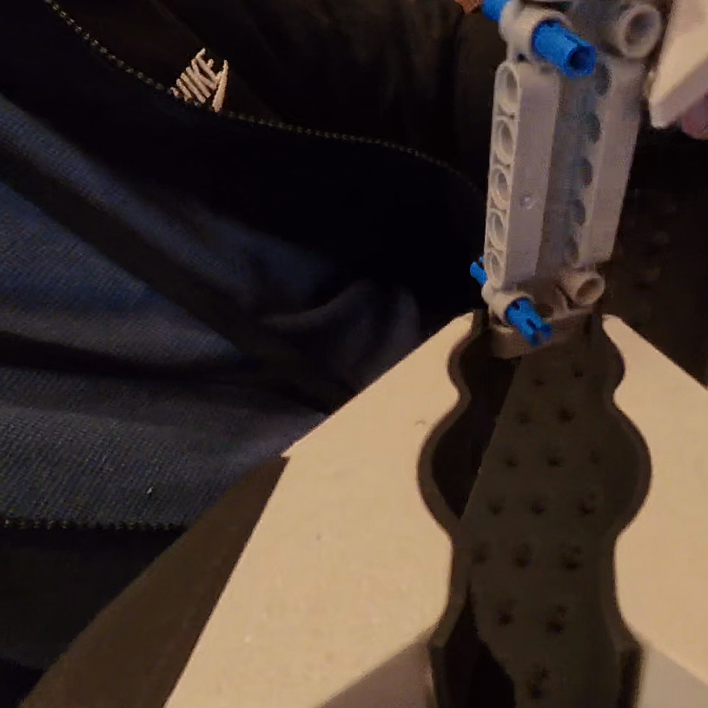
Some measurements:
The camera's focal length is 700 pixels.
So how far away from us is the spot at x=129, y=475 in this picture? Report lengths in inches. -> 11.3
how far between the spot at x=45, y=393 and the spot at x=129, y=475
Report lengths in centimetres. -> 4.3
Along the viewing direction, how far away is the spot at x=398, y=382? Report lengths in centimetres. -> 10.9
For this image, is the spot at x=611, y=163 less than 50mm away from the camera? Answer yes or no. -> no
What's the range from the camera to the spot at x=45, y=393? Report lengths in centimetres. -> 29.5
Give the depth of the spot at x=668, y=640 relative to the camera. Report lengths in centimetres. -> 6.3
